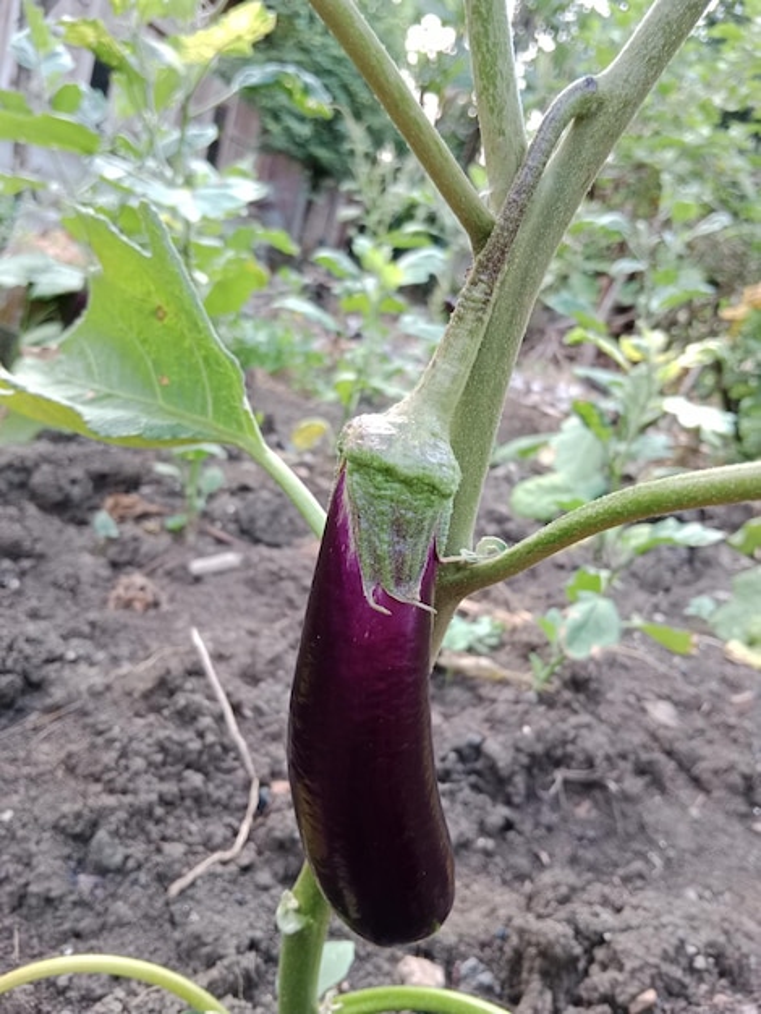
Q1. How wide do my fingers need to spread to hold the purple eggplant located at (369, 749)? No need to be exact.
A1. 0.04 m

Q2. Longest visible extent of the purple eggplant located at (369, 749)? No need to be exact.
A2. 0.15 m

